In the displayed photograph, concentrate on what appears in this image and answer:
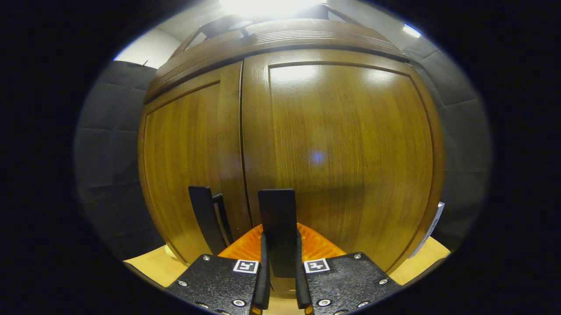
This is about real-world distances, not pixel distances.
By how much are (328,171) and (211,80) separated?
228 mm

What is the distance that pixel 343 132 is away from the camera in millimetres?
145

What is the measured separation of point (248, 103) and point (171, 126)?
155 mm

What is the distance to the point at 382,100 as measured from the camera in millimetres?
135

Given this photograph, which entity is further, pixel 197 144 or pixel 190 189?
pixel 197 144

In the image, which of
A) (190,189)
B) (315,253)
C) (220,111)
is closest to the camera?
(315,253)

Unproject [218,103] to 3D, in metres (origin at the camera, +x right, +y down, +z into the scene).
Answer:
(-0.088, -0.091, 0.166)

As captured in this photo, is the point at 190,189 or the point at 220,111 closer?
the point at 190,189

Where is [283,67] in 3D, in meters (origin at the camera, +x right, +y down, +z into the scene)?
(0.003, -0.144, 0.150)

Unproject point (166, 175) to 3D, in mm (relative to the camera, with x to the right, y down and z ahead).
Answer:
(-206, 29, 189)

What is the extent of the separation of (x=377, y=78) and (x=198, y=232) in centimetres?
40.6

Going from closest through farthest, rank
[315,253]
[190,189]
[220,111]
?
[315,253] < [190,189] < [220,111]

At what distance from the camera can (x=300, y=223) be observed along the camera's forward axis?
156 millimetres

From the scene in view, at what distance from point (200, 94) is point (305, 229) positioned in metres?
0.253

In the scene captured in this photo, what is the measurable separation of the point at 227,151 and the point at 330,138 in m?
0.124

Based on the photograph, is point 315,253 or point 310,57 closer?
point 315,253

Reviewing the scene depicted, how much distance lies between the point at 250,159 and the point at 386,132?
0.175 metres

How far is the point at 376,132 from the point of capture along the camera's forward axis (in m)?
0.139

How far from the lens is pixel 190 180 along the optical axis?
18.1 centimetres

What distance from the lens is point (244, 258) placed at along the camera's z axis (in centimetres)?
7.3

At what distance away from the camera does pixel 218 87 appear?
166 mm

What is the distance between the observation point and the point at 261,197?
0.113m

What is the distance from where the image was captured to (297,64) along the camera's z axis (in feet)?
0.484
